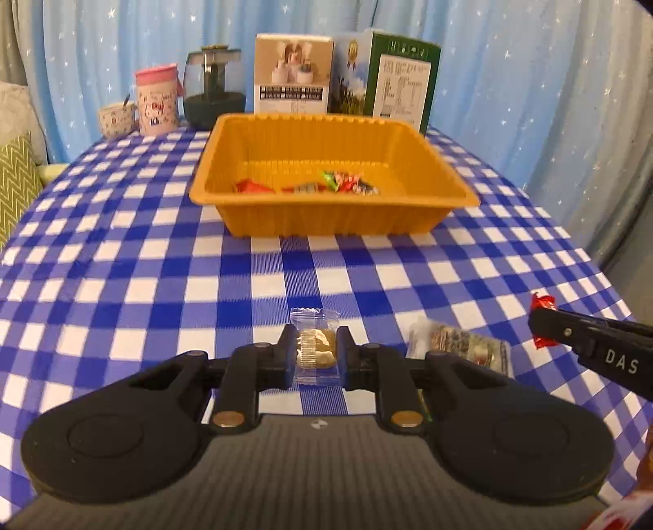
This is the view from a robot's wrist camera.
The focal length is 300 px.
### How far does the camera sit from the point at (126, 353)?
18.4 centimetres

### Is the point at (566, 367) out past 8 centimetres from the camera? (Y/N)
Y

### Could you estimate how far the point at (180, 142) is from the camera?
47.2 centimetres

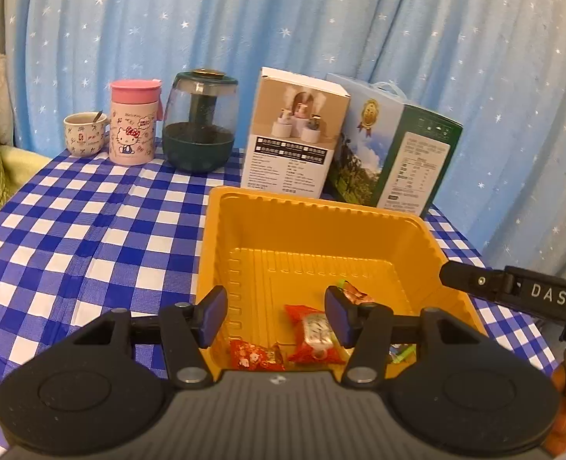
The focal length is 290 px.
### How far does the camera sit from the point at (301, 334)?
23.9 centimetres

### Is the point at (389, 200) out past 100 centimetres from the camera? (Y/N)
N

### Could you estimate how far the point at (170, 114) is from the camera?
43.0 centimetres

